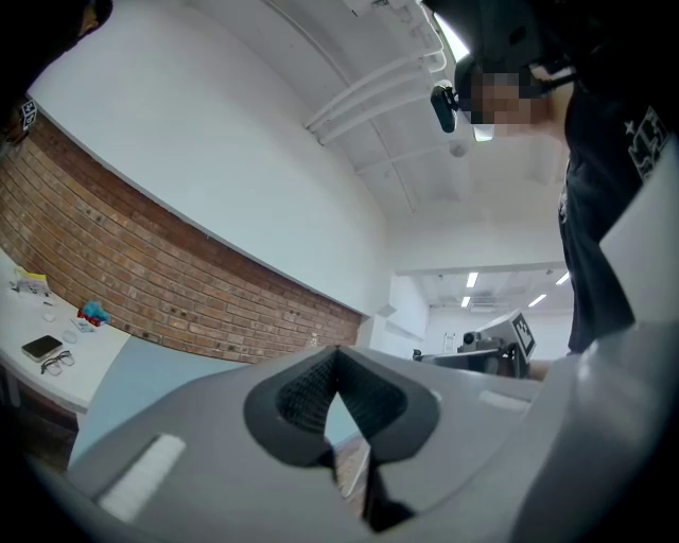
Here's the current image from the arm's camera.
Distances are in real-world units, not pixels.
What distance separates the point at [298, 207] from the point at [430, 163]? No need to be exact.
183 cm

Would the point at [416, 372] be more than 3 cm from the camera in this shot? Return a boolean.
True

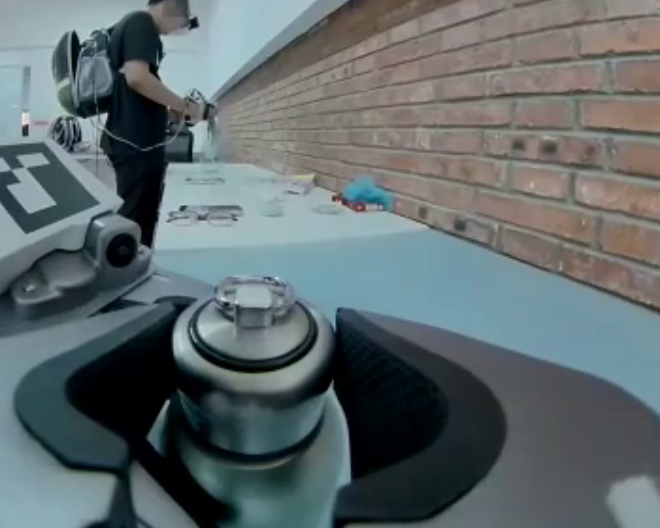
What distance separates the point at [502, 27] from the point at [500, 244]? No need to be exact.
41 cm

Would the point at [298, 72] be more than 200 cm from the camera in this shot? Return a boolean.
False

